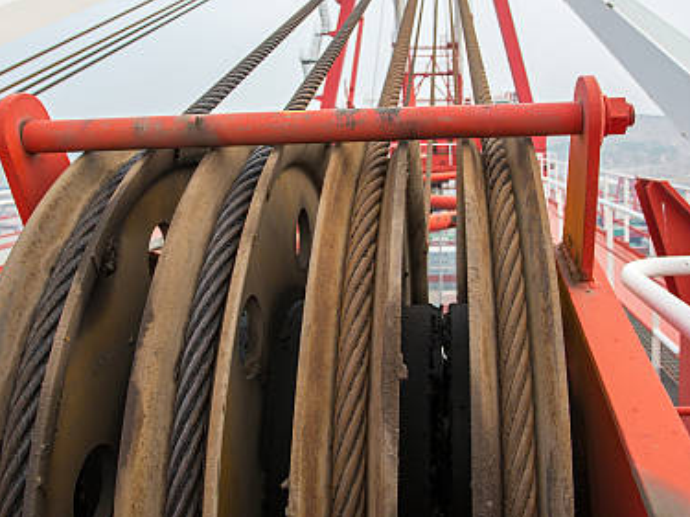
Input: How wide is the red axle shaft @ x=304, y=126, so I know how far to open the claw in meters? Digits only.
Output: 0.04
Input: What size is the red axle shaft @ x=304, y=126 along its longest edge in meters? Digits only.
Output: 0.96
